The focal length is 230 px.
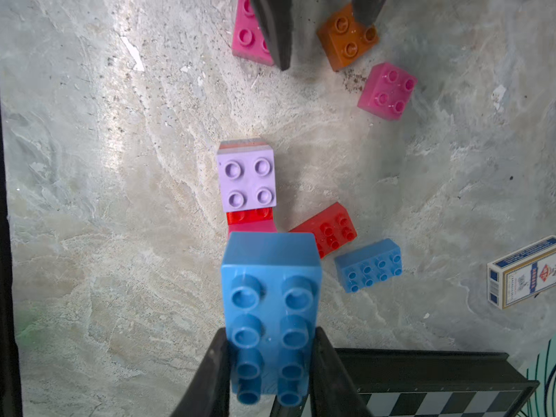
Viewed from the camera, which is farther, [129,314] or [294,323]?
[129,314]

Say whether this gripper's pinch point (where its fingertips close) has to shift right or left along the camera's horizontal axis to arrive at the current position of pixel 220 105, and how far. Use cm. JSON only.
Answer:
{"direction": "left", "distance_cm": 4.2}

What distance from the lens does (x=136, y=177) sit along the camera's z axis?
7.65 inches

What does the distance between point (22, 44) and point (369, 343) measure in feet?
1.407

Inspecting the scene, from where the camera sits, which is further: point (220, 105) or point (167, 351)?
point (167, 351)

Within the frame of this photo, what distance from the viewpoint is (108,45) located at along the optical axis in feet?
0.522

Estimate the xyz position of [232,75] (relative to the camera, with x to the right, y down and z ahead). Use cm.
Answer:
(-3.6, -9.6, 17.9)

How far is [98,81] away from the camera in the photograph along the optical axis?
16.5cm

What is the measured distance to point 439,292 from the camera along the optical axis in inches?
11.93

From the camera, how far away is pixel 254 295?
7.5cm

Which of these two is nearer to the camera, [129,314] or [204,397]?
[204,397]

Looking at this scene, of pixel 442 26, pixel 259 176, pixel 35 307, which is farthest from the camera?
pixel 35 307

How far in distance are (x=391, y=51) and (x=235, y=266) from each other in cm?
20.9

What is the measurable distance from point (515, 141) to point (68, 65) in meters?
0.397

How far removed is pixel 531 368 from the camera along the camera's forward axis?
1.321ft

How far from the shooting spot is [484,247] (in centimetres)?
28.8

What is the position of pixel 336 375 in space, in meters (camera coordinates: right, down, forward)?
(0.017, 0.046, 0.070)

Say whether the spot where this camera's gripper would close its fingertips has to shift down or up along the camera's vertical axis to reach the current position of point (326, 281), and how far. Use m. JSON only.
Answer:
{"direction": "down", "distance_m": 0.026}

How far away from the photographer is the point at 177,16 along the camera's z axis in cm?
16.0

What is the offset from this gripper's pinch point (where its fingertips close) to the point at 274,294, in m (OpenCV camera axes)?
(0.003, -0.023, -0.017)

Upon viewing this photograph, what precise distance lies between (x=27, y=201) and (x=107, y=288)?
0.099 meters

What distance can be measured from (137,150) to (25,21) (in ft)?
0.320

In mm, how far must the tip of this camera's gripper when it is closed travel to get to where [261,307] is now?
24

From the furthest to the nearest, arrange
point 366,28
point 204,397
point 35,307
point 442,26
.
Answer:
point 35,307 > point 442,26 > point 366,28 > point 204,397

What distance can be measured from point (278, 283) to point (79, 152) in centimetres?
20.1

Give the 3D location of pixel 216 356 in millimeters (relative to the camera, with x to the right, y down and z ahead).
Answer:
(-21, 46, 77)

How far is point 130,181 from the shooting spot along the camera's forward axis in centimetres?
19.5
